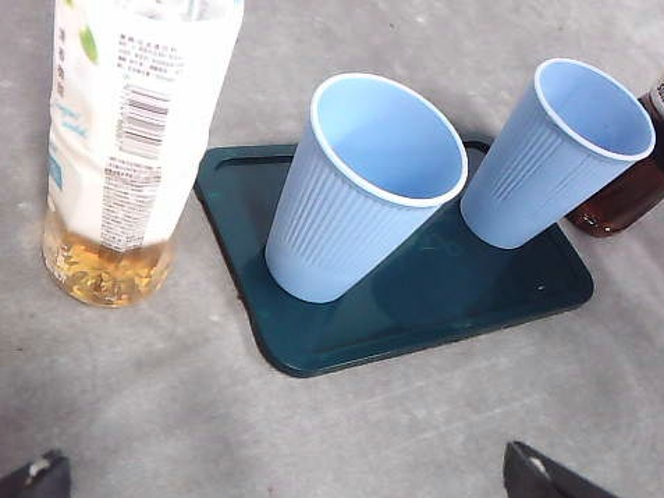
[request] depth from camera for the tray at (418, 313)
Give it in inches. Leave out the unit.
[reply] 16
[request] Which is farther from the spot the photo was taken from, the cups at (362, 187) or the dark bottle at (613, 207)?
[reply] dark bottle
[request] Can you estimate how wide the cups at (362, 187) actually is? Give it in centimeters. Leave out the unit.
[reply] 8
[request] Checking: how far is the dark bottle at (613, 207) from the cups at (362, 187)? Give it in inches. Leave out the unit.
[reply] 12
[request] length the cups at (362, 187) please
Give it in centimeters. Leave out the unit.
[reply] 12
